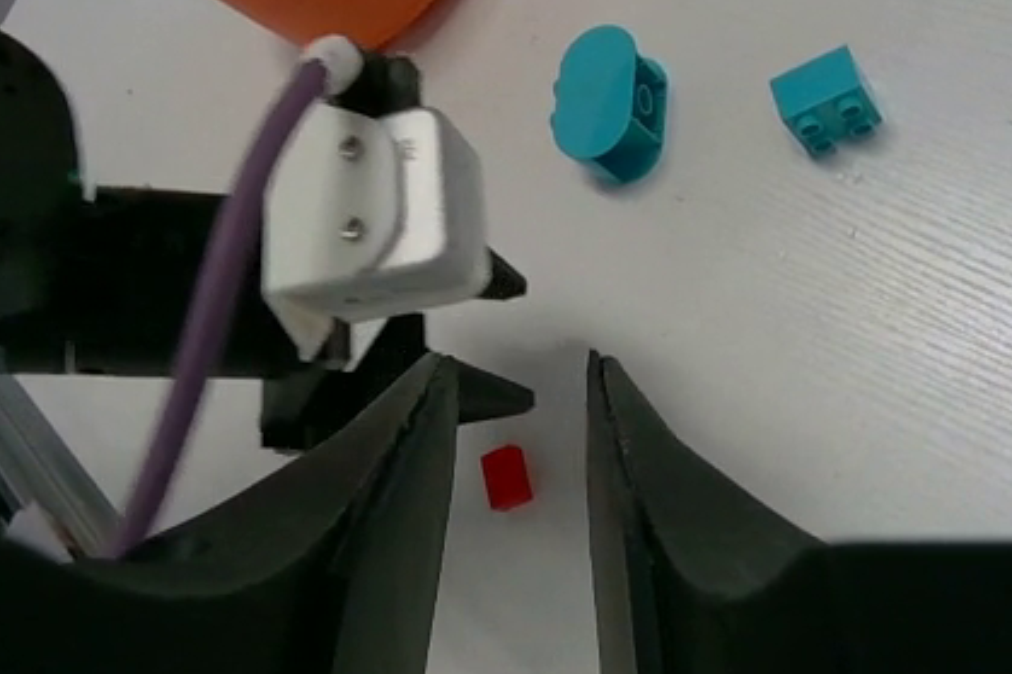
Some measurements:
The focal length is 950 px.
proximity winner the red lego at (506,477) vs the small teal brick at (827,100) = small teal brick
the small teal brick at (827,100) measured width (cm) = 3.2
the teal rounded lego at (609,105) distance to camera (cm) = 40.1
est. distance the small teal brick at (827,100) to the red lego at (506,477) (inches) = 7.9
